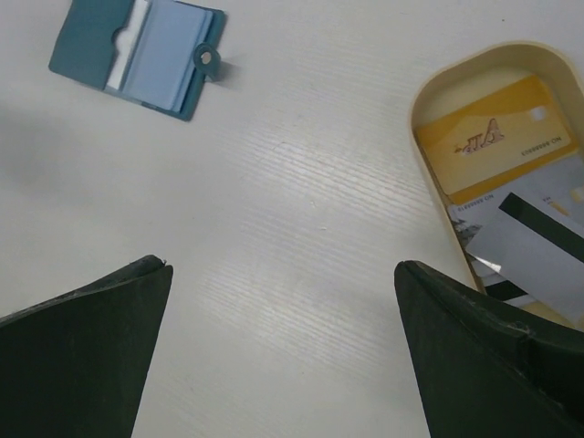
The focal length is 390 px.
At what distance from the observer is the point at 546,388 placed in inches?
2.53

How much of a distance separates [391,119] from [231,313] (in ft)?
0.69

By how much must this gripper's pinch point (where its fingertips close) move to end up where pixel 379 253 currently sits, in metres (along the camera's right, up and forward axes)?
(0.072, -0.009, 0.159)

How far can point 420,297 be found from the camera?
0.403 feet

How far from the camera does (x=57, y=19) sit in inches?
16.27

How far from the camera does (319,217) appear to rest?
1.059ft

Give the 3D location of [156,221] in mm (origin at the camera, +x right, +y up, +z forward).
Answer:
(-128, -2, 370)

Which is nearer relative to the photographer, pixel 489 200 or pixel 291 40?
pixel 489 200

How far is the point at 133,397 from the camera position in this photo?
115mm

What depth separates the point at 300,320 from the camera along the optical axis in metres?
0.33

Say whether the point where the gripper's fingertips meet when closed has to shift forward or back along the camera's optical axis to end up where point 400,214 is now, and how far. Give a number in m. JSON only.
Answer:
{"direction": "forward", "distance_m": 0.154}

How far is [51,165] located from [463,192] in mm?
401

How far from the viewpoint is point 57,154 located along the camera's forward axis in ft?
1.34

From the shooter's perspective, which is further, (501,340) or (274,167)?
(274,167)

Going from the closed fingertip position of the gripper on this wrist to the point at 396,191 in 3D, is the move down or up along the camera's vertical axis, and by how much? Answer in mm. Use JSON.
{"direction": "up", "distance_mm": 39}

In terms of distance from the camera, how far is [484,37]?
0.29 meters

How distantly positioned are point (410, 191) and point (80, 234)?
1.060ft

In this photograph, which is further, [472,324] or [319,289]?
[319,289]

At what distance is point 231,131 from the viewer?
34.8cm

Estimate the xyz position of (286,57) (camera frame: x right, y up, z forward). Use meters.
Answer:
(-0.004, 0.137, 0.334)

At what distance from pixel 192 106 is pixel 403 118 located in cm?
18.6

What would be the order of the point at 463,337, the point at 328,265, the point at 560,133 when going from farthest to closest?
the point at 328,265
the point at 560,133
the point at 463,337

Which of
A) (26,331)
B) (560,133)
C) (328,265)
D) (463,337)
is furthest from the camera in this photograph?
(328,265)

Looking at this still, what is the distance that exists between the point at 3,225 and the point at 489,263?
48.6 centimetres

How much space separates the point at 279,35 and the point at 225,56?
52 mm

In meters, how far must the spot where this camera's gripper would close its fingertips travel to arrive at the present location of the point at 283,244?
0.18

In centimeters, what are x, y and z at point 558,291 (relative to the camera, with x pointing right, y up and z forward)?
(17.4, -4.7, 25.6)
